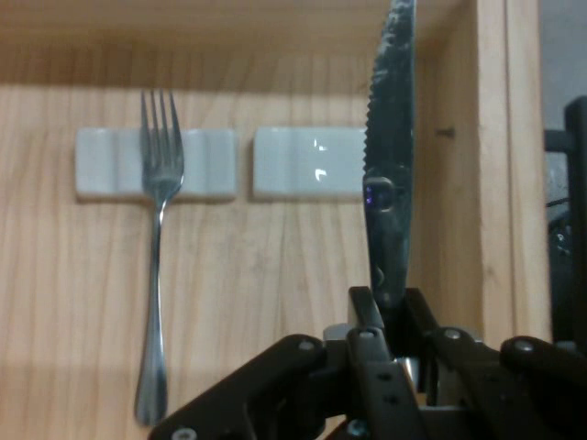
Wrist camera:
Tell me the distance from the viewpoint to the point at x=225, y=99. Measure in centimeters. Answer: 37.6 cm
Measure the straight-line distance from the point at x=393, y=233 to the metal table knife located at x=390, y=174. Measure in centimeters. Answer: 1.9 cm
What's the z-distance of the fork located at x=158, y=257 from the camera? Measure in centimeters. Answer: 36.2 cm
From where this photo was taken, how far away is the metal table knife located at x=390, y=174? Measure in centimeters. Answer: 17.6 cm
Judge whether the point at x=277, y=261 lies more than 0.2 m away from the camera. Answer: yep
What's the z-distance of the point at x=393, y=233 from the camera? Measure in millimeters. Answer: 175 mm
